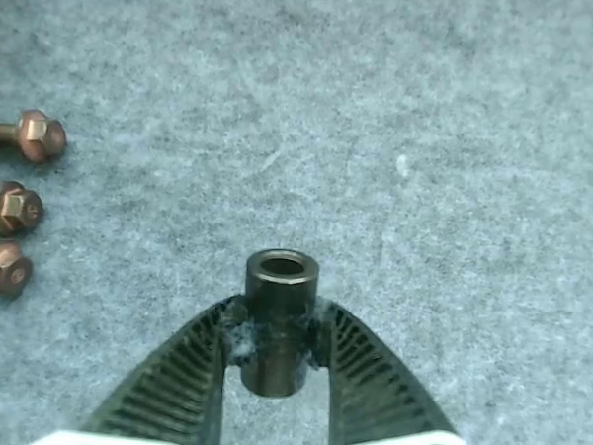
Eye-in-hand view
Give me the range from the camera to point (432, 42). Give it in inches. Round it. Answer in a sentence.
Point (432, 42) sits about 8 in away.
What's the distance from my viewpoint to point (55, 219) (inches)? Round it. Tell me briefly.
Close to 7 in.
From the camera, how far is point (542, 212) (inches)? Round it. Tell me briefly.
7 in.
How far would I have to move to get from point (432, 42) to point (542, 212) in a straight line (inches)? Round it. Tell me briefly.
roughly 3 in
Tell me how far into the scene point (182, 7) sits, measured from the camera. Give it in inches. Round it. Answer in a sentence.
It's 8 in away.
